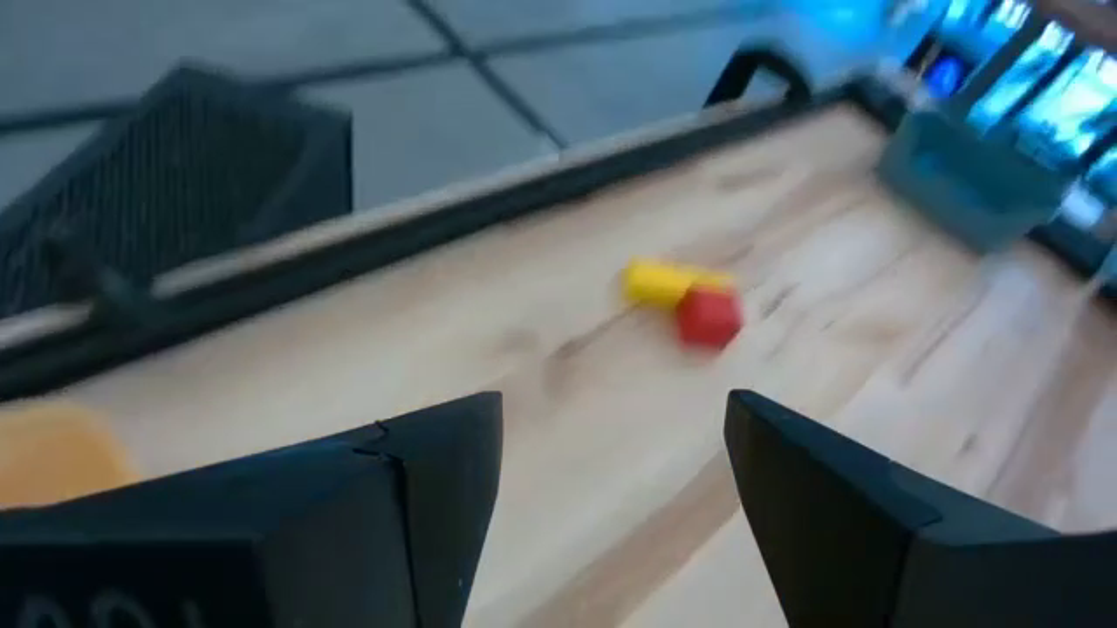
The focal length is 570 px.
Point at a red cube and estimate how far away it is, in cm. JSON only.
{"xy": [707, 313], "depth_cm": 34.6}
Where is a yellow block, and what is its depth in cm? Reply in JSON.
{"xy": [657, 279], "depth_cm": 36.8}
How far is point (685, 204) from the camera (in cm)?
45.1
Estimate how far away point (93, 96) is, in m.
1.469
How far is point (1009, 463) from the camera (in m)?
0.379
